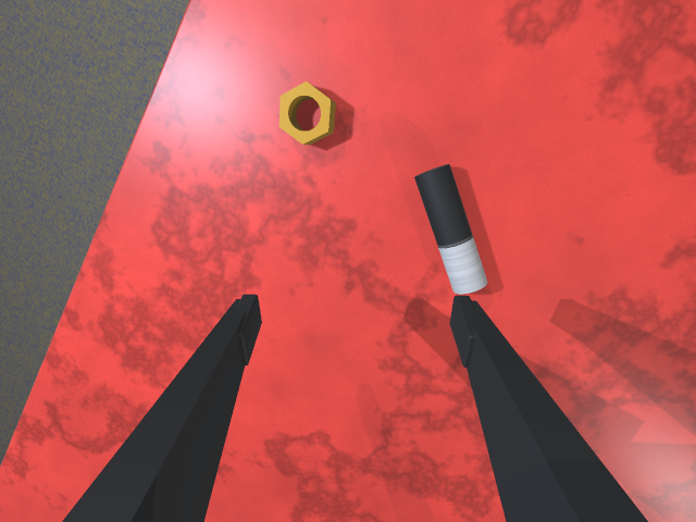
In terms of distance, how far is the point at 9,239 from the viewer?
4.014 ft

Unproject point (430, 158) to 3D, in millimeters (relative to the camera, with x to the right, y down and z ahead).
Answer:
(43, -53, 201)

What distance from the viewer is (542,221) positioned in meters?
0.200

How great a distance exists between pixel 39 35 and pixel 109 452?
1228mm

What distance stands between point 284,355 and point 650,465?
0.228 metres

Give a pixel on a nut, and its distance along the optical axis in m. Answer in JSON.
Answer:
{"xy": [291, 108], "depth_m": 0.197}

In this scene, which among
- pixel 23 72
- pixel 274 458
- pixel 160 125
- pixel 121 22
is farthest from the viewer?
pixel 23 72

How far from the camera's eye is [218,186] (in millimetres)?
224

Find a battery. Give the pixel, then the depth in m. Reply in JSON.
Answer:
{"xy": [451, 230], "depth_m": 0.191}

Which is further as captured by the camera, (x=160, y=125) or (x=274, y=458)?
(x=274, y=458)

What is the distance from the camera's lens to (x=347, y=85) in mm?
198

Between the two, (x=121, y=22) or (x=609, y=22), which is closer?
(x=609, y=22)

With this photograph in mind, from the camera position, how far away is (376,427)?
0.822ft

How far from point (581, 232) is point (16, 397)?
1865 mm

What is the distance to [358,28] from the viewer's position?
190 mm

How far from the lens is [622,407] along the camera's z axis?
8.67 inches

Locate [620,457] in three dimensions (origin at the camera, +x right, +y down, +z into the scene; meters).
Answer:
(0.161, 0.116, 0.229)

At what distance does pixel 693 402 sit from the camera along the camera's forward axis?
213 mm

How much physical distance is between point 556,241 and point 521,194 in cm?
3.2
